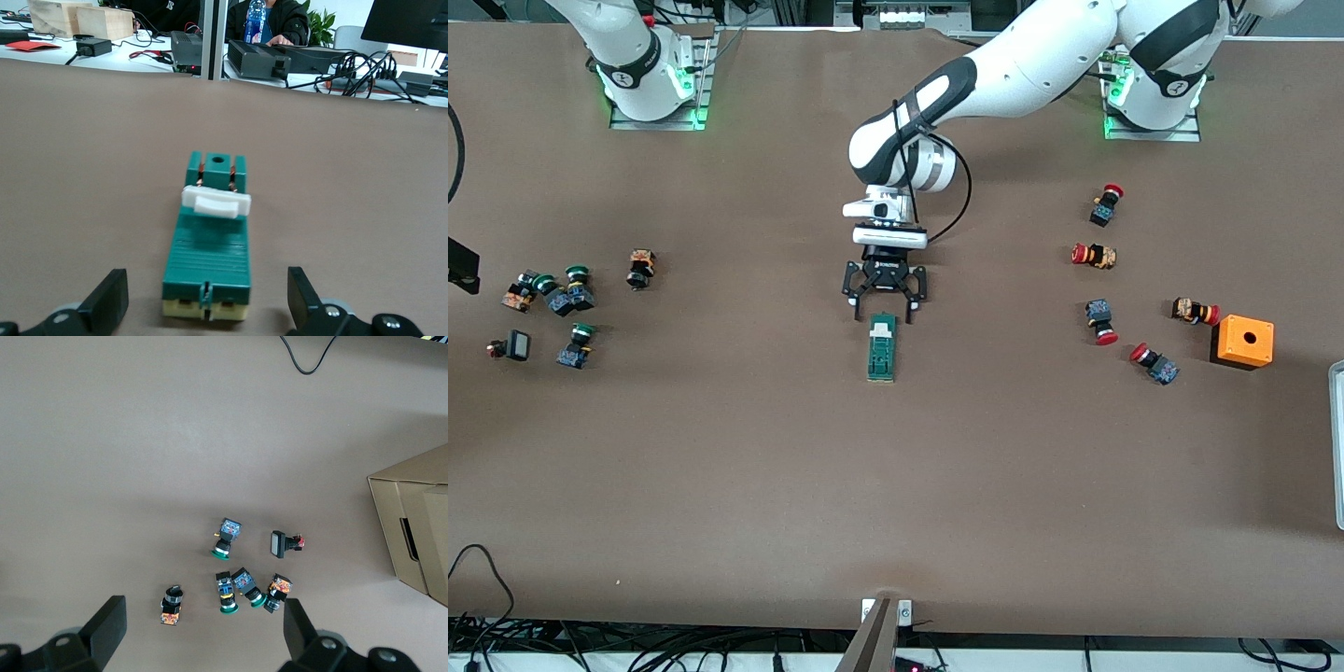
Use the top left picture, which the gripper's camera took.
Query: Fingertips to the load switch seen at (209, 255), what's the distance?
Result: Roughly 0.033 m.
